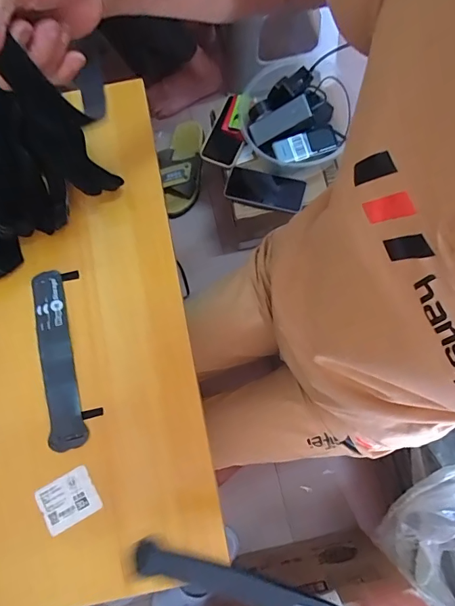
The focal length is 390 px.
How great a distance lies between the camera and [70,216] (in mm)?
473

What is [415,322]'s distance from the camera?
10.04 inches

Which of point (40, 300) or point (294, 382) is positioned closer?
point (40, 300)

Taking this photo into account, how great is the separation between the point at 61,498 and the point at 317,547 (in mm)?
595

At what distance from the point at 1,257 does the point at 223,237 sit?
634 millimetres

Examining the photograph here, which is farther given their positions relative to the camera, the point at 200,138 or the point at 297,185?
the point at 200,138

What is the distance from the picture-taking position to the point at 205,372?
22.17 inches

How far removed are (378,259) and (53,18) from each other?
0.259m

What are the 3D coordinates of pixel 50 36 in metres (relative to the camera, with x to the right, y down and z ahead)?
(-0.107, -0.161, 0.252)

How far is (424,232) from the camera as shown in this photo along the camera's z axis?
23.1cm

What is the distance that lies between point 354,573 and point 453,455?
268 mm

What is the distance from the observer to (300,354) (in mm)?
426

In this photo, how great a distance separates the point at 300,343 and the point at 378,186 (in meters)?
0.200

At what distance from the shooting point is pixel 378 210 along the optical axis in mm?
263

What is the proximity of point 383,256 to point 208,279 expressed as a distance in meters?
0.685

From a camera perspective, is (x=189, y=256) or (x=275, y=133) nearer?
(x=275, y=133)

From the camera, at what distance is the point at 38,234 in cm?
46.2

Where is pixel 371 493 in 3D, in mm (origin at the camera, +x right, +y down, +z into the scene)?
(315, 417, 815)

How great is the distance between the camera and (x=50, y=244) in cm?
46.5

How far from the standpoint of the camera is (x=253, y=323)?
532 millimetres

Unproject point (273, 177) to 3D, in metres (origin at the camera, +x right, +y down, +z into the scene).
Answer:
(0.097, -0.259, 0.833)

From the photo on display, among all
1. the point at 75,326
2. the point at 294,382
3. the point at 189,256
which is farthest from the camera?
the point at 189,256

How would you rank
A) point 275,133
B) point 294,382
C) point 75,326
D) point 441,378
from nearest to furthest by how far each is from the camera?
1. point 441,378
2. point 75,326
3. point 294,382
4. point 275,133
